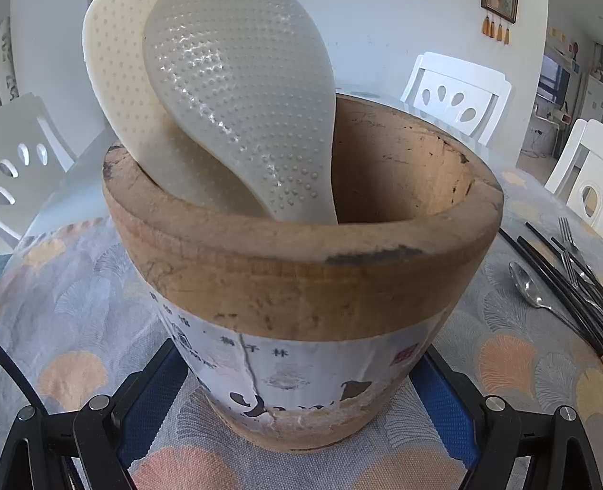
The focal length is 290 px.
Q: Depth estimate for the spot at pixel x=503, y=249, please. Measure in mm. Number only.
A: 223
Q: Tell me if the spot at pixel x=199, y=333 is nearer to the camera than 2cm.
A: No.
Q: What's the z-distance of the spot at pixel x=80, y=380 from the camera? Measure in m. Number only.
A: 0.118
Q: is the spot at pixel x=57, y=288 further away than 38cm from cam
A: No.
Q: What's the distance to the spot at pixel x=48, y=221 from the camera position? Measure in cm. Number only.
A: 24.5
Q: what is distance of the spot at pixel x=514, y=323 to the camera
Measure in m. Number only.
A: 0.161
